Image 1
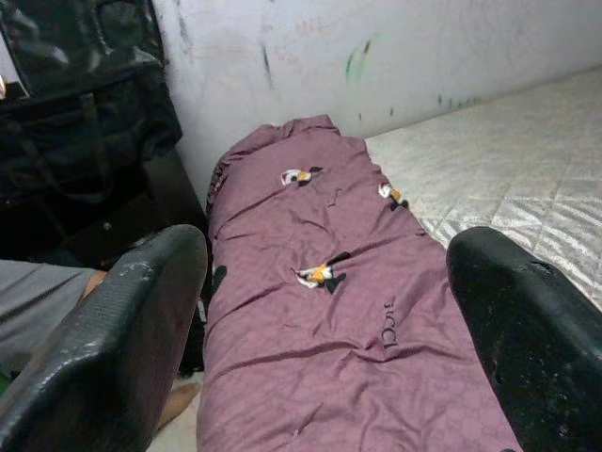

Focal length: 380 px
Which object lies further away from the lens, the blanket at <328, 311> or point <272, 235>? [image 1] point <272, 235>
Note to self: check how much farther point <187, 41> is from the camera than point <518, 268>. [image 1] 1.094 meters
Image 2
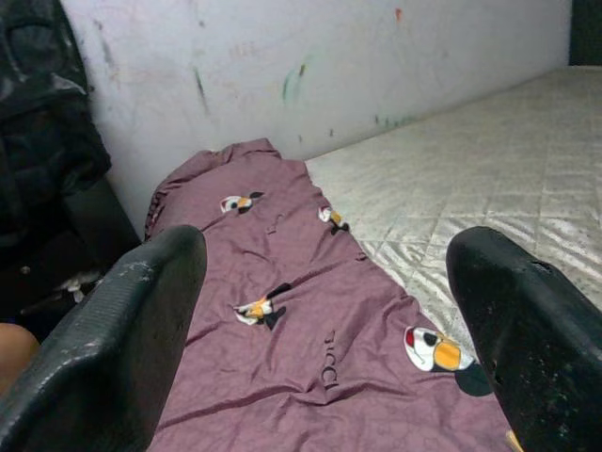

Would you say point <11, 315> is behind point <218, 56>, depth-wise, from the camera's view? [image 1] no
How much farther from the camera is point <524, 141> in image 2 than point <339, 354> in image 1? 0.471 meters
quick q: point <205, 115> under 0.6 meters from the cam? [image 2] no
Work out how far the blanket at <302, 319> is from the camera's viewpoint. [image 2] 0.615 meters
